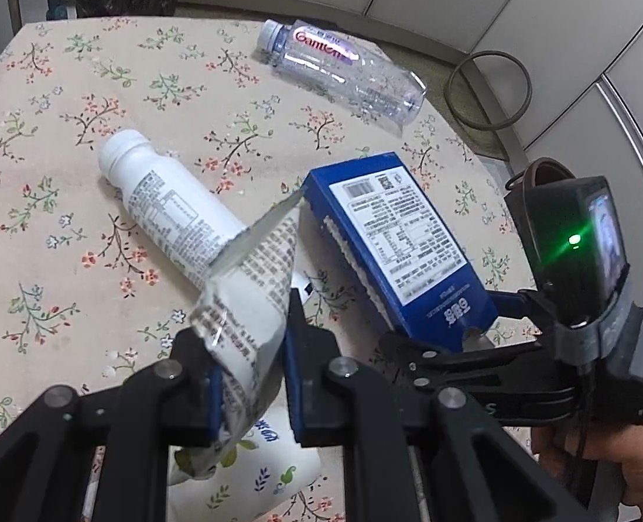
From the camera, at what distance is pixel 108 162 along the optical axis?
196 millimetres

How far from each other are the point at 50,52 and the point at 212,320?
1.059 ft

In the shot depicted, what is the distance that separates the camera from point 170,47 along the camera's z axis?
0.279 m

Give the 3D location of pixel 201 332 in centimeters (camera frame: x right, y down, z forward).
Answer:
(-3.0, 1.9, 8.8)

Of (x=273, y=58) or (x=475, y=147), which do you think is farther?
(x=475, y=147)

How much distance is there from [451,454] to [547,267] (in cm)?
10.5

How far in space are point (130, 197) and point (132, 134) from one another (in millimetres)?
48

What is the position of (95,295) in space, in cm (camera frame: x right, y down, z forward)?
(-14.0, 2.6, 19.4)

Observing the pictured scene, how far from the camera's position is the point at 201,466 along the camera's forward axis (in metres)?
0.086

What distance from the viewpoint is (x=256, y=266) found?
10.5cm

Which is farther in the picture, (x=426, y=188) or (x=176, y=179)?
(x=426, y=188)

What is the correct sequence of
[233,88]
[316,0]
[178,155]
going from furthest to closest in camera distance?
1. [316,0]
2. [233,88]
3. [178,155]

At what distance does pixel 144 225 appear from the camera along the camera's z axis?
196mm

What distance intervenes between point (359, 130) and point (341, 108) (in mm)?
31

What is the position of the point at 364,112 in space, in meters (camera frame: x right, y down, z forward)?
(0.049, -0.152, 0.351)

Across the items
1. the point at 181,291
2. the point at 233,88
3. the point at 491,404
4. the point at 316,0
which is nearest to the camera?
the point at 491,404

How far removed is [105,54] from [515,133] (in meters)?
0.972

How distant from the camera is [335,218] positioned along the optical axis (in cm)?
23.0

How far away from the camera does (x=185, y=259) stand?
0.631 feet

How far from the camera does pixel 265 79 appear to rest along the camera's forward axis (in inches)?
12.33

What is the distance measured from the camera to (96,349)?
0.184 meters

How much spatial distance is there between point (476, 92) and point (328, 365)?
1.159m

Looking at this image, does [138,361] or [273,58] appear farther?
[273,58]
